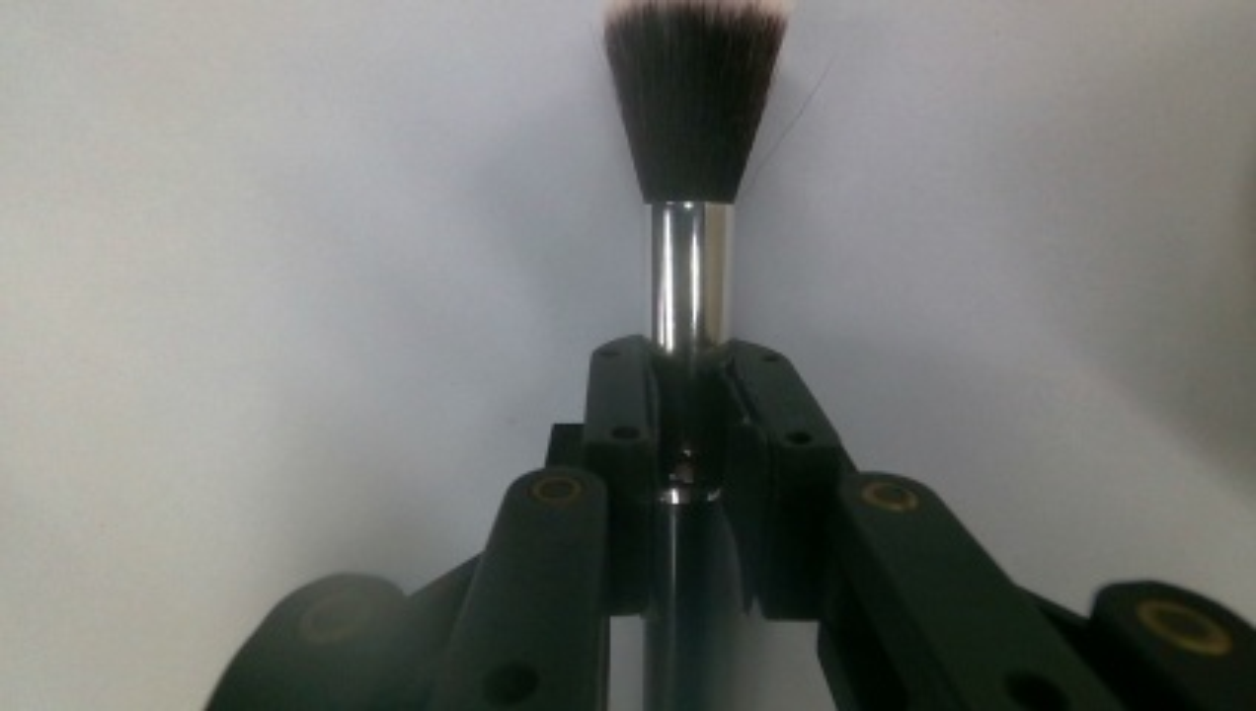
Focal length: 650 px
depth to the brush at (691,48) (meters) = 0.074
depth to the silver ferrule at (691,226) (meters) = 0.081
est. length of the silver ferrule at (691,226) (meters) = 0.020
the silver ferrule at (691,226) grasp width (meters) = 0.010
